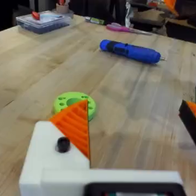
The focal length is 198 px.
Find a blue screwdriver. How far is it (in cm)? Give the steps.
Position in the image: (130, 52)
Endpoints: (99, 44), (160, 59)
Size in the image = √((160 − 99)² + (59 − 44)²) = 63 px
True size ≈ 20.7 cm
Distance = focal length × true size ÷ size in the image = 198 × 20.7 ÷ 63 = 65.1 cm
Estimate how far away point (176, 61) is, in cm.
69.7
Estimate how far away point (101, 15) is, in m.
1.67
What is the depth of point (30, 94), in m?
0.46
